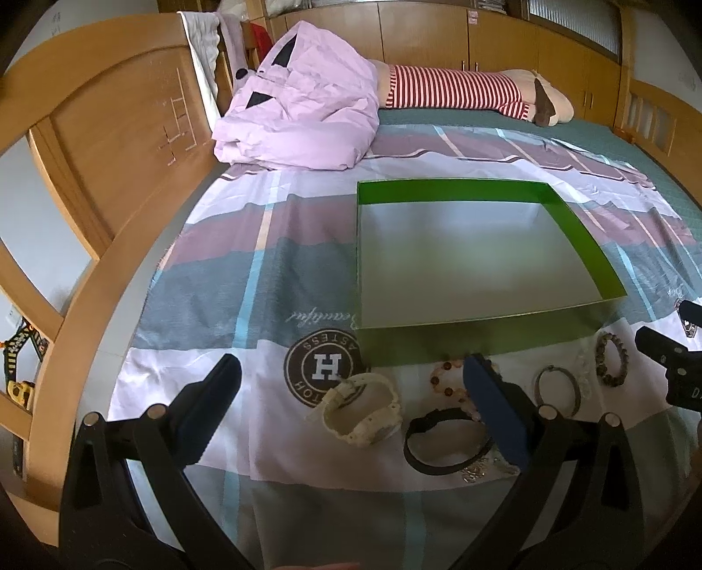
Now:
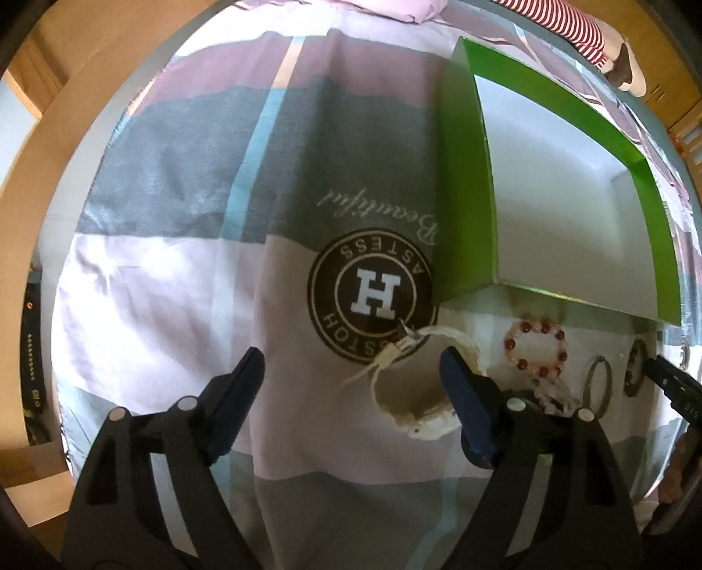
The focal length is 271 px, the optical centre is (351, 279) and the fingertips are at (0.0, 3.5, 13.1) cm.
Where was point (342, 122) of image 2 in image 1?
[299, 268]
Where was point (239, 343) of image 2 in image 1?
[246, 405]
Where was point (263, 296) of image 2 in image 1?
[257, 373]
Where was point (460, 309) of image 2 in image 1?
[389, 366]
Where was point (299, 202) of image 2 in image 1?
[275, 320]
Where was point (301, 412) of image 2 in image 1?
[283, 441]
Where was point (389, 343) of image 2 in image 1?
[330, 389]
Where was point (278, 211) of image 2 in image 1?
[263, 327]
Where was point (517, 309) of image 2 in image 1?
[433, 353]
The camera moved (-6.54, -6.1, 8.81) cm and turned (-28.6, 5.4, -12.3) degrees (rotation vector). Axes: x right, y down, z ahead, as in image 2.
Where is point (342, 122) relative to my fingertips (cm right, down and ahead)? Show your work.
In image 1: (299, 268)
Lens distortion: large, but it mostly cancels out here
With the camera's turn undone = (299, 268) rotated by (28.6, -5.4, 12.3) degrees = (281, 98)
Parallax in x = 281 - 342 = -61 px
Pixels from centre = 281 - 351 = -70 px
Depth = (focal length · move right - pixels from centre · move ahead) / parallax = (271 · (-6.54) - (-70) · 8.81) / (-61) = (-1772.34 - (-616.7)) / (-61) = -1155.64 / (-61) = 18.9 cm
Right of the camera ≈ -0.7 cm
Down from the camera ≈ -12.4 cm
Offset = (right, down, depth) - fingertips = (-0.7, -12.4, 18.9) - (0.0, 3.5, 13.1) = (-0.7, -15.9, 5.8) cm
Between the fingers? no
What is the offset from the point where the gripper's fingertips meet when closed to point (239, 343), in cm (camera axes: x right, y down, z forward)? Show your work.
In image 1: (246, 405)
Lens distortion: too large to triangulate
Depth ≈ 14.8 cm
Right of the camera ≈ -6.6 cm
Down from the camera ≈ 3.8 cm
Offset = (right, down, depth) - fingertips = (-6.6, 3.8, 14.8) - (0.0, 3.5, 13.1) = (-6.6, 0.3, 1.7) cm
Between the fingers? no
